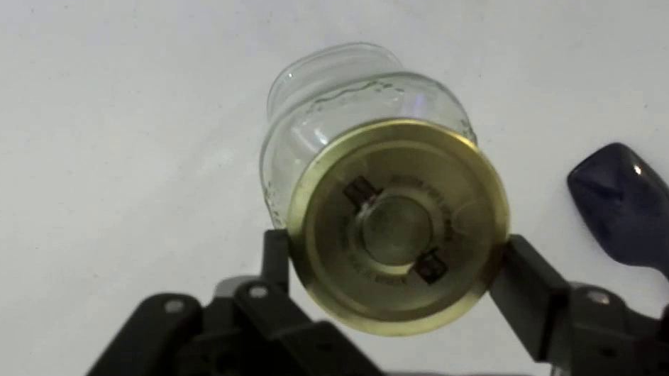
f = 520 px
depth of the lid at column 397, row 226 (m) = 0.151
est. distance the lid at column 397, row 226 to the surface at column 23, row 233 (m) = 0.288
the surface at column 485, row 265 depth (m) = 0.157
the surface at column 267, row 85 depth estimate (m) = 0.310
